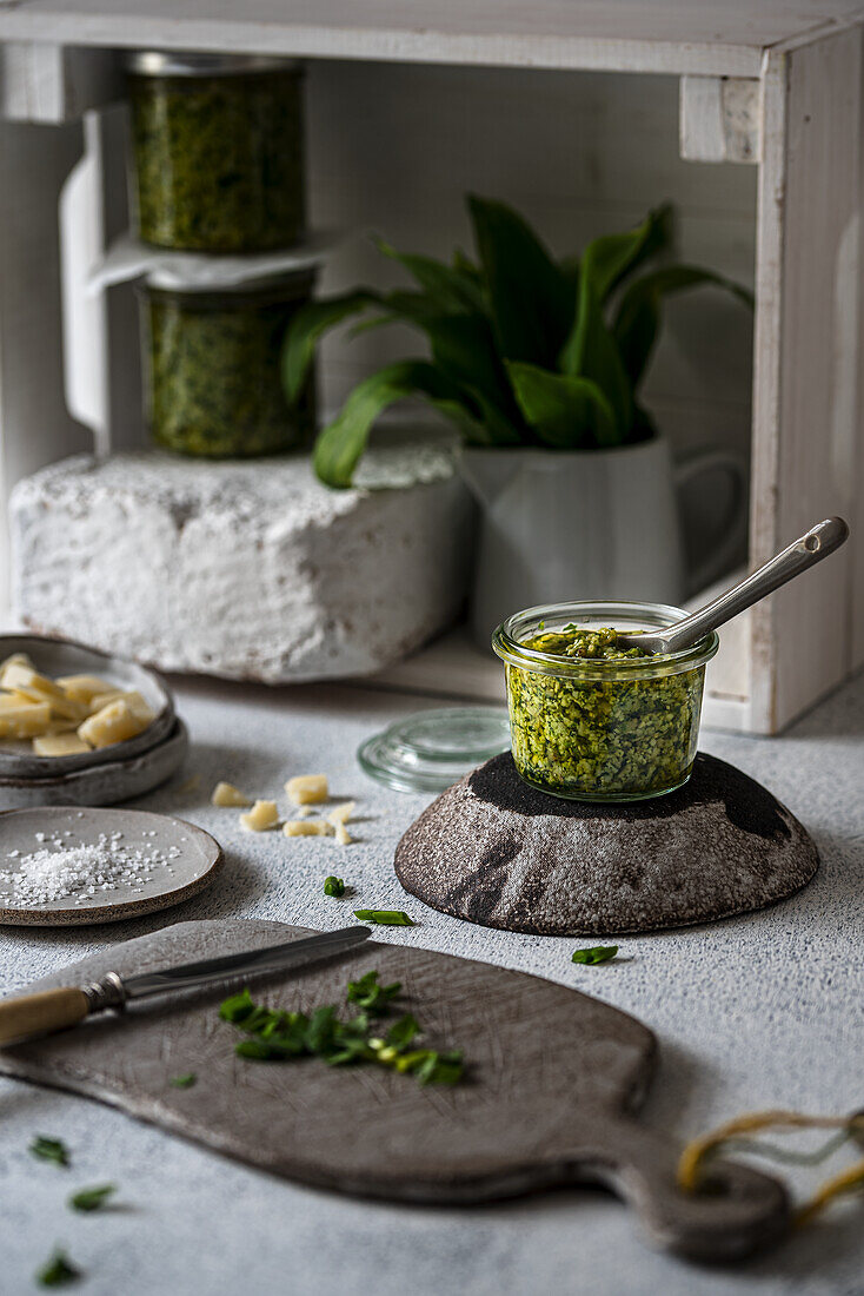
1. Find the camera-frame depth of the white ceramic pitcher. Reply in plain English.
1190 millimetres from the camera.
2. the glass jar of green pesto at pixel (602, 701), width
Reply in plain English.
Best guess: 89 millimetres.
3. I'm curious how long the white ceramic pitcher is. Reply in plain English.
I make the white ceramic pitcher about 129 millimetres.
